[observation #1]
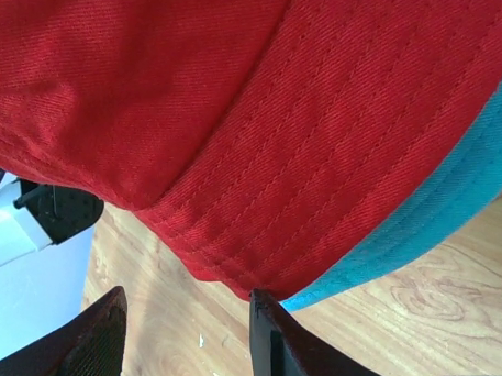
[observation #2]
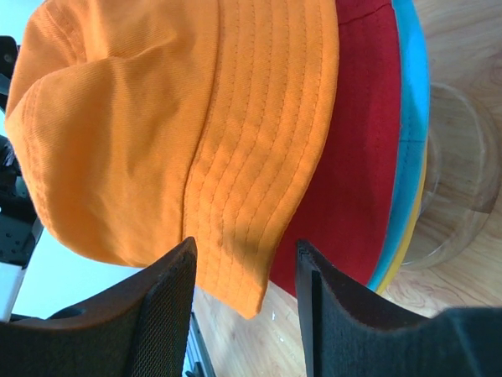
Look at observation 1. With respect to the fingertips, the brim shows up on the right side of the frame.
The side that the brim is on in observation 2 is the right.
